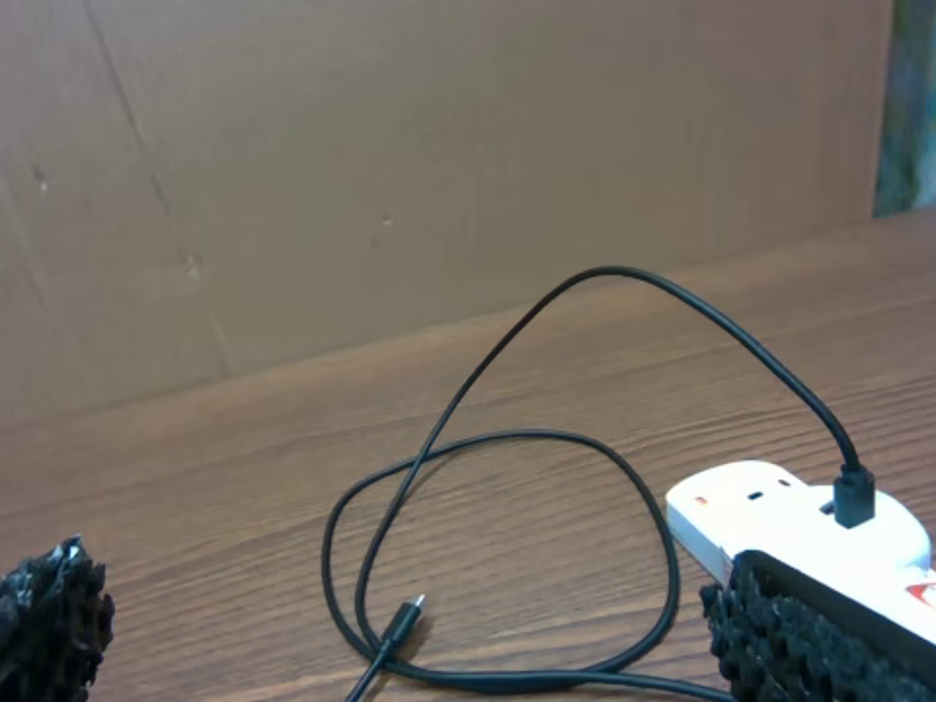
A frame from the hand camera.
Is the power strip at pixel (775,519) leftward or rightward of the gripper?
right
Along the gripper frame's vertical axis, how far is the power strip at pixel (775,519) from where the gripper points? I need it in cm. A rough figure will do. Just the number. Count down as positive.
10
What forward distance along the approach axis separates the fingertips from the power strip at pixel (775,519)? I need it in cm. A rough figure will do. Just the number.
14
